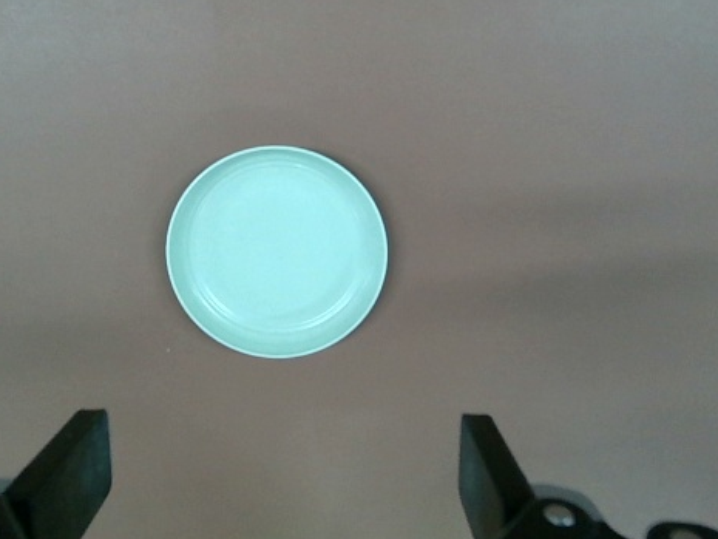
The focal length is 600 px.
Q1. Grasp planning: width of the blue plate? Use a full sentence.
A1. The blue plate measures 19.8cm across.

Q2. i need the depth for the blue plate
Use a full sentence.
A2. The blue plate is at a depth of 55.3cm.

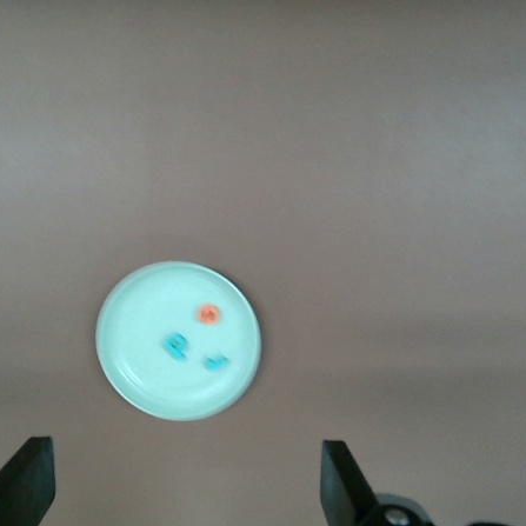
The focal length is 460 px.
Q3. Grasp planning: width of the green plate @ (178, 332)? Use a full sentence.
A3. The green plate @ (178, 332) measures 20.2cm across.

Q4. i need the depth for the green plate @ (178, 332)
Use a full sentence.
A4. The green plate @ (178, 332) is at a depth of 57.7cm.

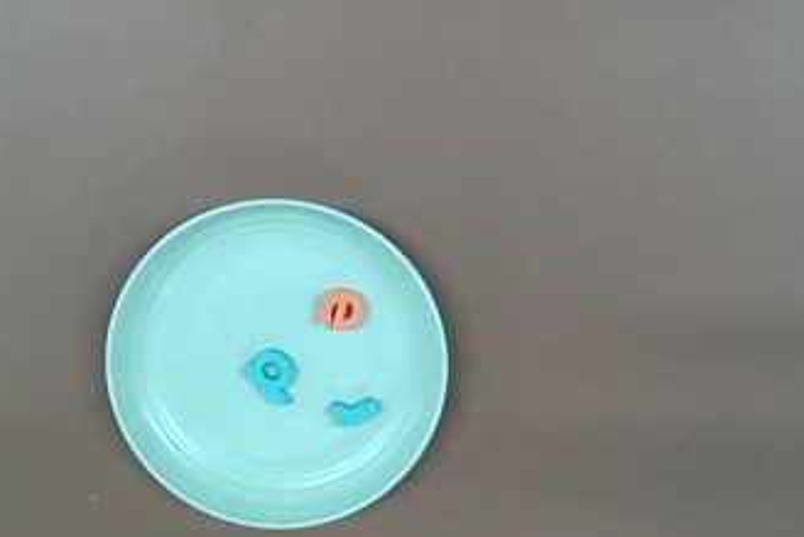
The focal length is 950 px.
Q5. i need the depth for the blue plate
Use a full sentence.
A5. The blue plate is at a depth of 57.7cm.

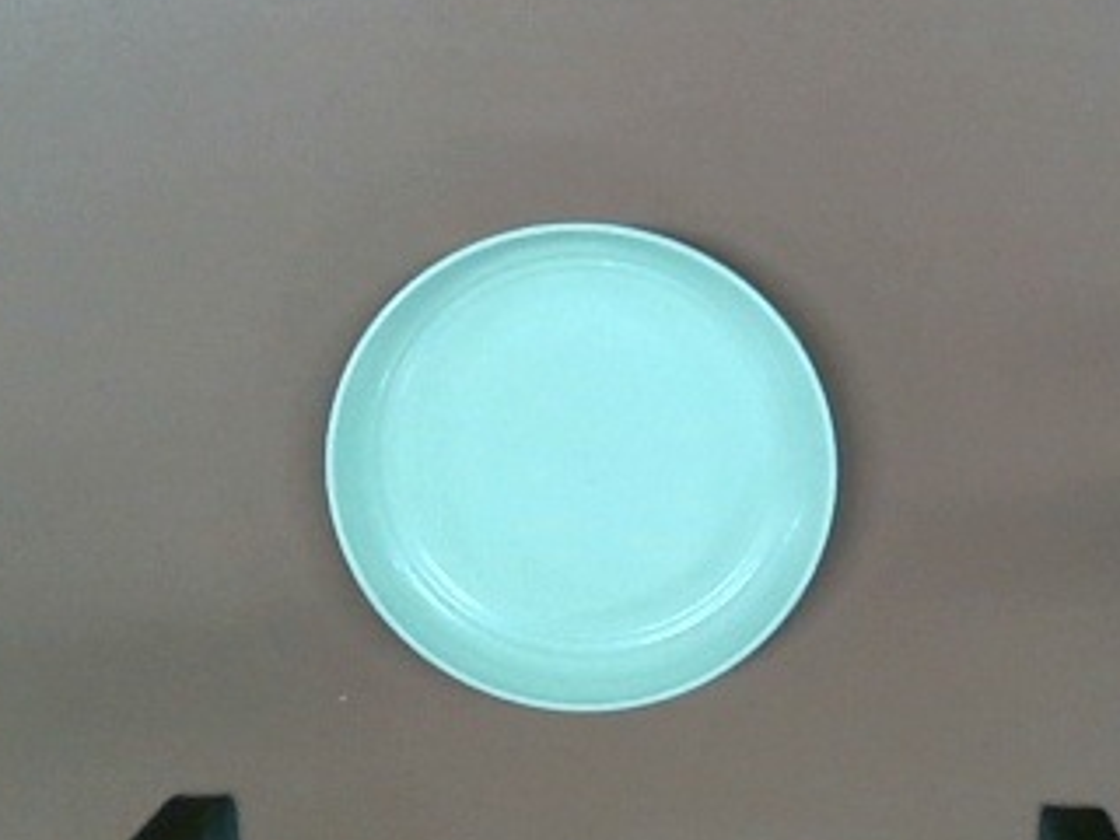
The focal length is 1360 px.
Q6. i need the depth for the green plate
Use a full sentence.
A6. The green plate is at a depth of 54.6cm.

